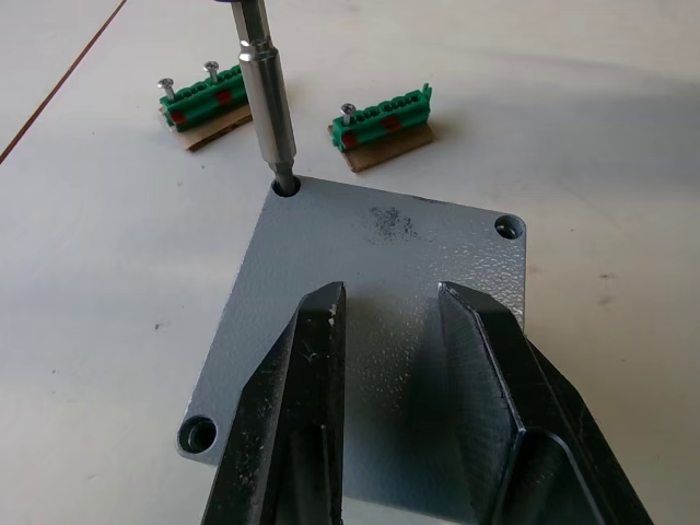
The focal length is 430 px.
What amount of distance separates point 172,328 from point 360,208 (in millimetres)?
90

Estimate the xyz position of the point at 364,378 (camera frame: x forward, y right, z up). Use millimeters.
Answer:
(93, 3, -25)

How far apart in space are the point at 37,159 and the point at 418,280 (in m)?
0.192

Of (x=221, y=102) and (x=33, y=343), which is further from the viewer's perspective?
(x=221, y=102)

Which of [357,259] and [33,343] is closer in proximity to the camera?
[357,259]

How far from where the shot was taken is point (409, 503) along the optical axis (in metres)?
0.082

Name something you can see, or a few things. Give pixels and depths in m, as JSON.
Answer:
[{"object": "grey lid", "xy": [383, 273], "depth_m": 0.105}]

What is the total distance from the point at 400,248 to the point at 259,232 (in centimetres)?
3.7

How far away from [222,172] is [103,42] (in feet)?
0.393

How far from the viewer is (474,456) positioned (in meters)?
0.075

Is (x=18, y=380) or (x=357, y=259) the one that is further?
(x=18, y=380)

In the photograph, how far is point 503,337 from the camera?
74 millimetres

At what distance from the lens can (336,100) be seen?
21.7 centimetres

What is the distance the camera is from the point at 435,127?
209 millimetres

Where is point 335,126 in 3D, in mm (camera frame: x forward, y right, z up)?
(189, -7, 59)

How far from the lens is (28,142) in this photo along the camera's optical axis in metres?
0.201

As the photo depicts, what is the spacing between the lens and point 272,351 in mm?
75

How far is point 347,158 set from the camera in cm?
19.4
